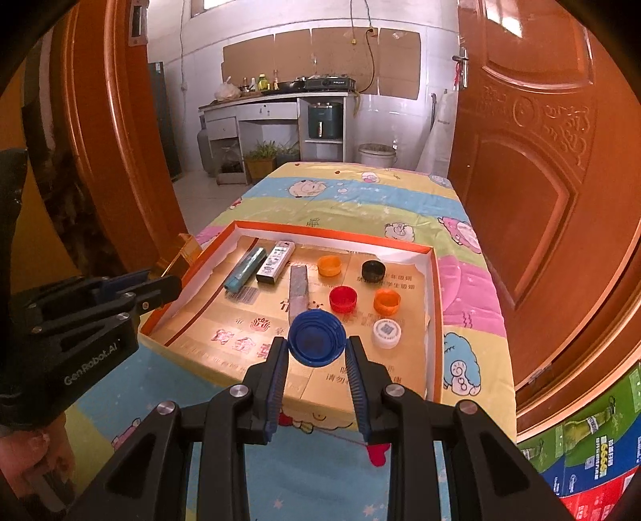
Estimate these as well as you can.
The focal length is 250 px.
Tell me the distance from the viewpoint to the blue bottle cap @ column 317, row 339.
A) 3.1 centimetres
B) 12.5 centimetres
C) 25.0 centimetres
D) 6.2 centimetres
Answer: B
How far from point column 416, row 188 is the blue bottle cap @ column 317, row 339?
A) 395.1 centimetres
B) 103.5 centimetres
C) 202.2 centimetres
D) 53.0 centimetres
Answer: D
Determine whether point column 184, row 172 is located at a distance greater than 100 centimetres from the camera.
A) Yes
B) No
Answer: A
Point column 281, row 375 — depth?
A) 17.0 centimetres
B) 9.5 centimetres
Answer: B
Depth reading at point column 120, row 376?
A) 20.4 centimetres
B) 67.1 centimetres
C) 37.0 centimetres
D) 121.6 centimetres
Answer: A
